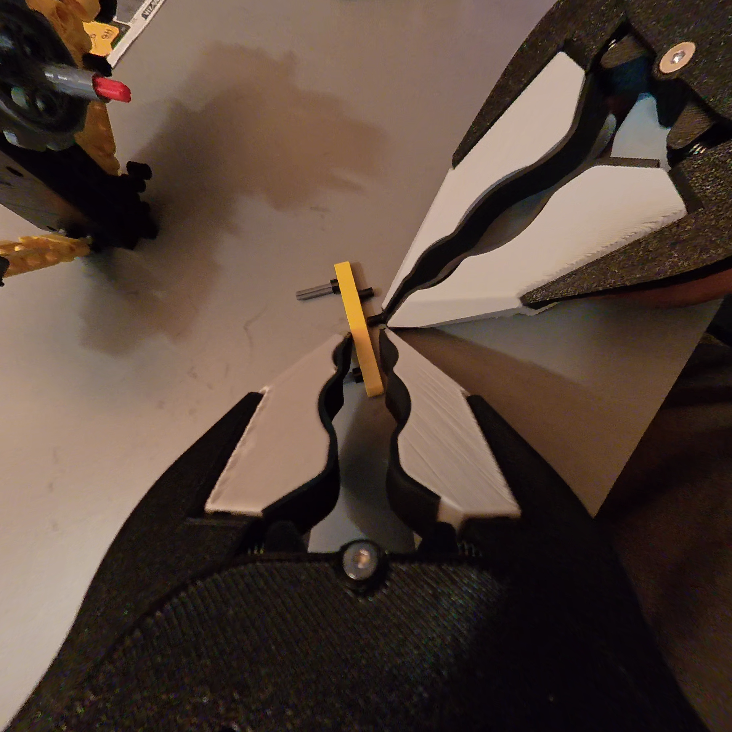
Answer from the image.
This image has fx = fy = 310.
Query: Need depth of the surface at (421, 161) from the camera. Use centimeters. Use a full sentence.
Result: From where the picture was taken, the surface at (421, 161) is about 17.8cm away.
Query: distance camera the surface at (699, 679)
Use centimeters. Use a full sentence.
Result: The range from the camera to the surface at (699, 679) is 9.5cm.
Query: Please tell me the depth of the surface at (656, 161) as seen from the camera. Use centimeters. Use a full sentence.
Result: The distance from the camera to the surface at (656, 161) is 7.6cm.
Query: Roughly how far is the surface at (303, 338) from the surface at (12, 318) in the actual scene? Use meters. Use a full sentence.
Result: The 3D distance between the surface at (303, 338) and the surface at (12, 318) comes to 0.161m.
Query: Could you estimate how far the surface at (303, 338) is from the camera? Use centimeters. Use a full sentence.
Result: From the viewpoint of this photo, the surface at (303, 338) is 15.7cm away.
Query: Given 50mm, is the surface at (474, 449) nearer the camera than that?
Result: Nope
